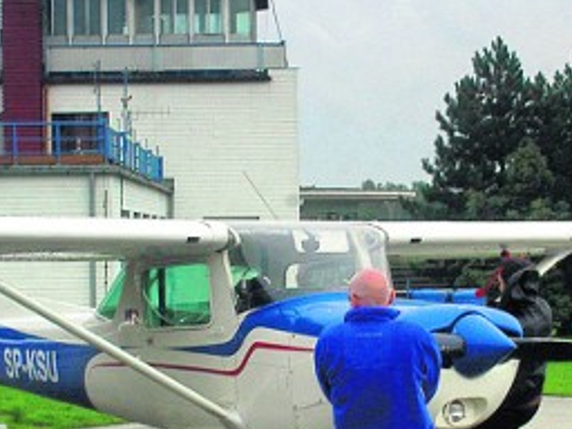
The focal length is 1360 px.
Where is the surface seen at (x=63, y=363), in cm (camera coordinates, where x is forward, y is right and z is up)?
(1106, -180, -120)

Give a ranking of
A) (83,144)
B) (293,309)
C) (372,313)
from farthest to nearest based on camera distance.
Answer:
(83,144) → (293,309) → (372,313)

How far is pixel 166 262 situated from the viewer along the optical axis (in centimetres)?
988

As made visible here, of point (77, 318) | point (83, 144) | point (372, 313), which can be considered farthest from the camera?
point (83, 144)

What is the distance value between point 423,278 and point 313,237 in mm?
33695

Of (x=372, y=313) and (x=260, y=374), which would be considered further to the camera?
(x=260, y=374)

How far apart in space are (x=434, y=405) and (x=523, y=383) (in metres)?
1.61

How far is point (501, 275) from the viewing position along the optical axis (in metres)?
9.62

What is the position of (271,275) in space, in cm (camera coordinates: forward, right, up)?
(908, -10, -41)

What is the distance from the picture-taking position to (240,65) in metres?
39.7

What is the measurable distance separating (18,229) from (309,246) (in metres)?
1.95

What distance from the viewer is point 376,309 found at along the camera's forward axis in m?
7.19

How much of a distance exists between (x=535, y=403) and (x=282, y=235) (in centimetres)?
209

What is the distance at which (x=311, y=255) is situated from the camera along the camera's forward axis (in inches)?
359

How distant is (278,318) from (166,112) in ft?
102

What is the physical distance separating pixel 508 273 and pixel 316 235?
1.40 m

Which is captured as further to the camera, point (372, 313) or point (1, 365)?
point (1, 365)

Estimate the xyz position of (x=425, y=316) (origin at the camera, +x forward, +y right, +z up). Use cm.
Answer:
(786, 80, -58)

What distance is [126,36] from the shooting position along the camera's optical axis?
40420 millimetres

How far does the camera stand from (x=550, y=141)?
4333cm

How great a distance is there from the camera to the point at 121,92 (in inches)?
1567

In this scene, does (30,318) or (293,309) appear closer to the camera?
(293,309)

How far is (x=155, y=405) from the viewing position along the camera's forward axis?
9.99 m
